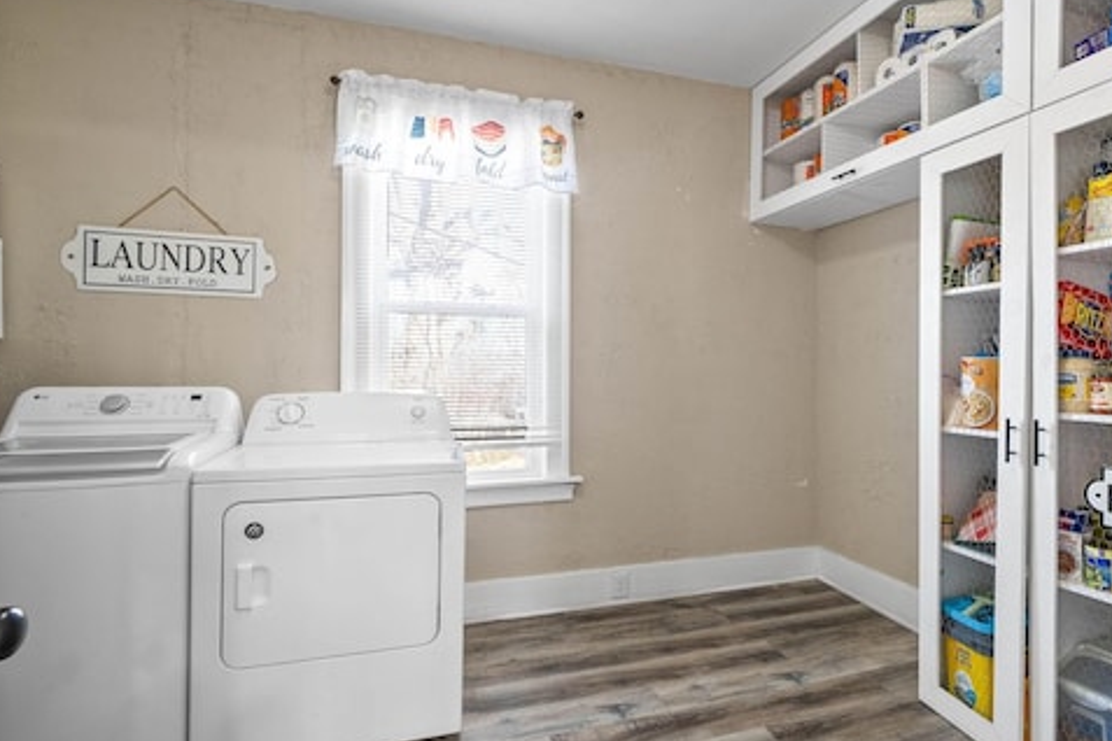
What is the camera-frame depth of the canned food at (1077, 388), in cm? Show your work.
Opposite edges: (1077, 356), (1077, 413)
Actual size across the line of sight ≈ 14.8 cm
Size in the image = 413 - 356 = 57 px
Focal length ≈ 660 px
Depth = focal length · actual size / size in the image = 660 · 14.8 / 57 = 171.4 cm
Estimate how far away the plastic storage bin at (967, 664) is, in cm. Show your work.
Opposite edges: (982, 596), (979, 716)
Actual size across the line of sight ≈ 36.9 cm
Size in the image = √((982 - 979)² + (716 - 596)²) = 120 px
Depth = focal length · actual size / size in the image = 660 · 36.9 / 120 = 202.9 cm
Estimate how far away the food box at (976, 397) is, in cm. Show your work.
Opposite edges: (977, 355), (971, 430)
Actual size across the line of sight ≈ 23.1 cm
Size in the image = √((977 - 971)² + (430 - 355)²) = 75 px
Depth = focal length · actual size / size in the image = 660 · 23.1 / 75 = 203.3 cm
